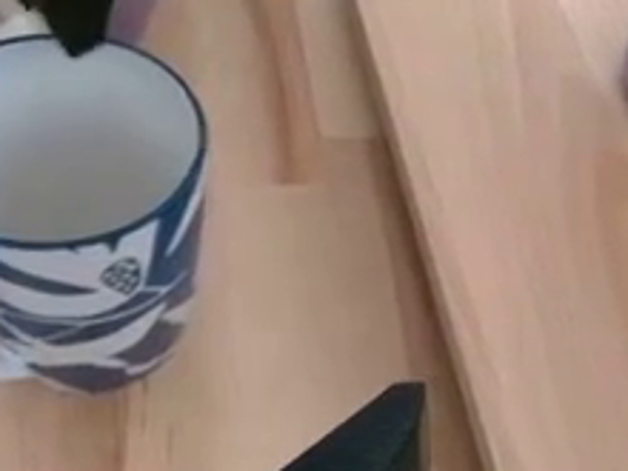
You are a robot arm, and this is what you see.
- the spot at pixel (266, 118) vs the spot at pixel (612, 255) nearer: the spot at pixel (612, 255)
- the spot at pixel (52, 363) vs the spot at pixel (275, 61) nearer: the spot at pixel (52, 363)
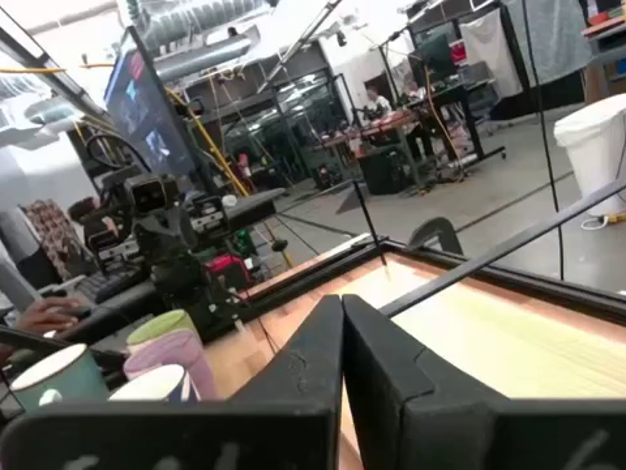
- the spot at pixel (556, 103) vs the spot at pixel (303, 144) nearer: the spot at pixel (556, 103)
